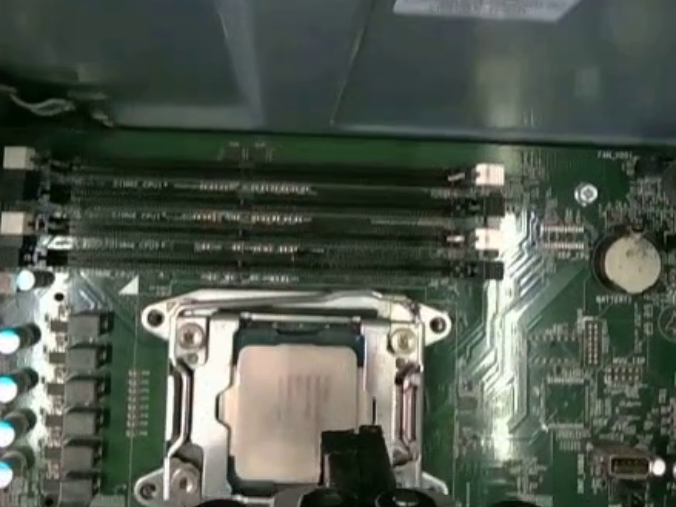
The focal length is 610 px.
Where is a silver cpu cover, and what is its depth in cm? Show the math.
Position in the image: (276, 369)
Edges: (168, 400), (420, 403)
Size in the image = sqrt((420 - 168)^2 + (403 - 400)^2) = 252 px
True size: about 8.2 cm
Distance = focal length * true size / size in the image = 610 * 8.2 / 252 = 19.8 cm
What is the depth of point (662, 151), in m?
0.21
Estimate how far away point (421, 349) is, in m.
0.20
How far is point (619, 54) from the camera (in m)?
0.13
